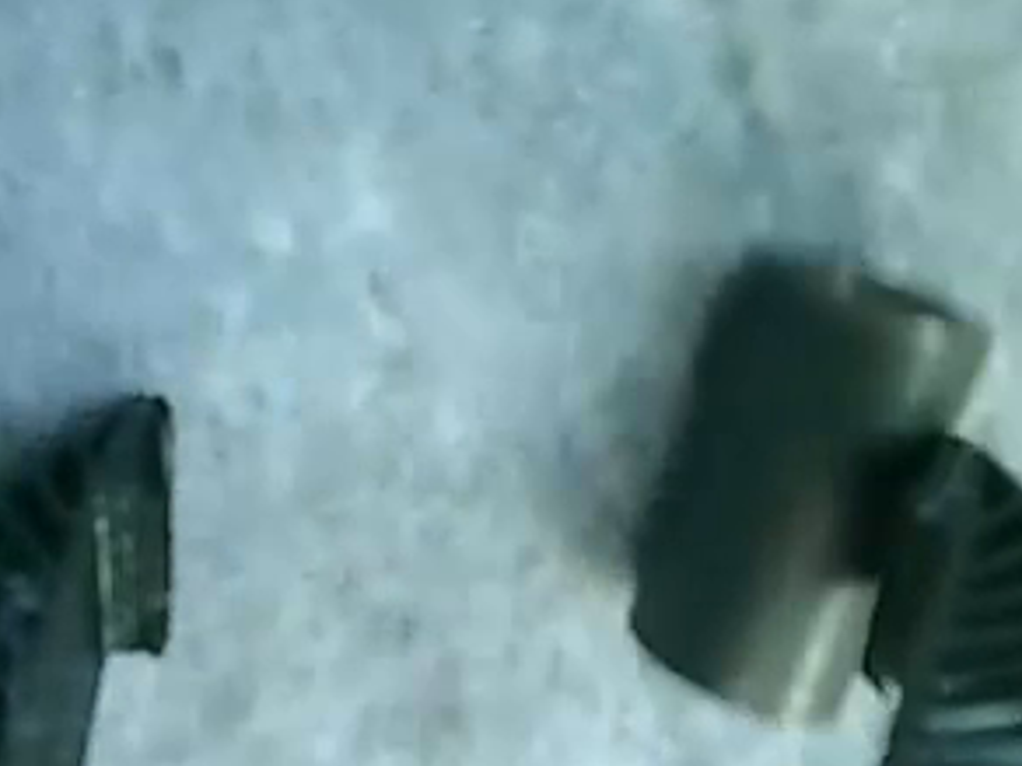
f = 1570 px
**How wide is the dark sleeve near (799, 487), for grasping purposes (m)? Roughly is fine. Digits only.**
0.02

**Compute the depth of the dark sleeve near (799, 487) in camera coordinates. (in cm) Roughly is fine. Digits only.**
12

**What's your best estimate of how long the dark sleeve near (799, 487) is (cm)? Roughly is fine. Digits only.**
4

